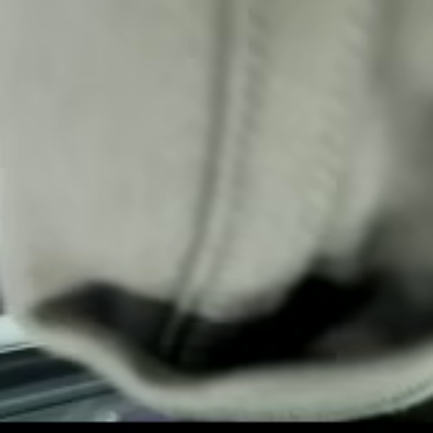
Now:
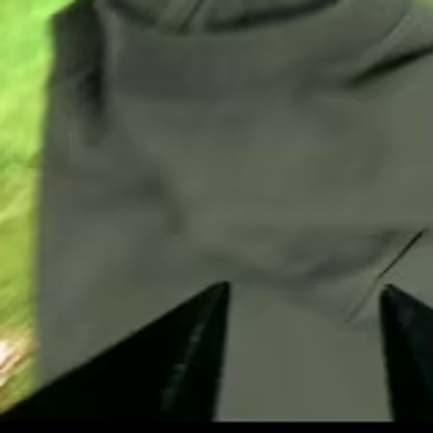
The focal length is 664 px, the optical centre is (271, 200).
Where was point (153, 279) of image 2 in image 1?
out of view
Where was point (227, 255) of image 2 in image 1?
out of view
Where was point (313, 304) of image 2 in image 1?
out of view
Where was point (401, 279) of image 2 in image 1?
out of view
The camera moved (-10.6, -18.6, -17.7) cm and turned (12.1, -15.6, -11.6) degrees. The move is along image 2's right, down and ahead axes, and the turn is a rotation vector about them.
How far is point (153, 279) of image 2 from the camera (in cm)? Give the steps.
Same point in image 1: out of view, so can't triangulate
Estimated depth ≈ 29.9 cm
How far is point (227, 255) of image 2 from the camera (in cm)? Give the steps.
Same point in image 1: out of view, so can't triangulate
Estimated depth ≈ 30.3 cm
